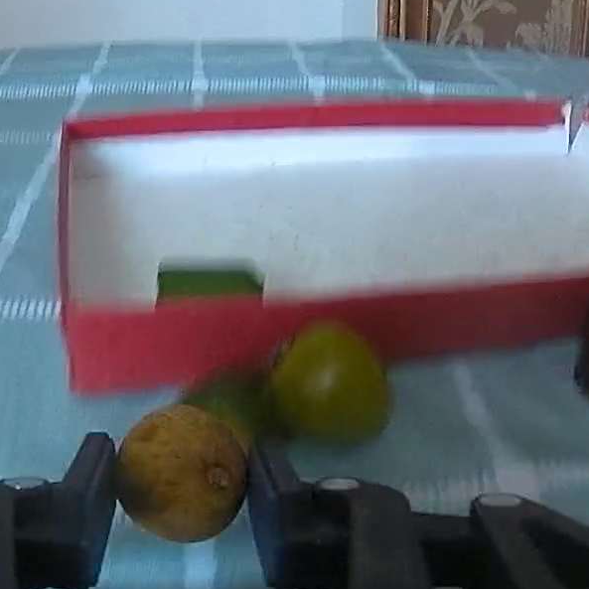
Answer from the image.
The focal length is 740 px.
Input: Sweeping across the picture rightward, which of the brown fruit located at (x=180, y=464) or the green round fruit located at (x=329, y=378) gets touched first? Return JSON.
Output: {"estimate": "the brown fruit"}
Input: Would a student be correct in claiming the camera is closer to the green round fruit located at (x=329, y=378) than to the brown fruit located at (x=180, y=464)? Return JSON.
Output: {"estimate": "no"}
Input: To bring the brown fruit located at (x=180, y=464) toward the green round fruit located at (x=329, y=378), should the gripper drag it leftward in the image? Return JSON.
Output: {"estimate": "no"}
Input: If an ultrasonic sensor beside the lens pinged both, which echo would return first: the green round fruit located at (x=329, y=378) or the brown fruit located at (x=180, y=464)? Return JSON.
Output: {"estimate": "the brown fruit"}
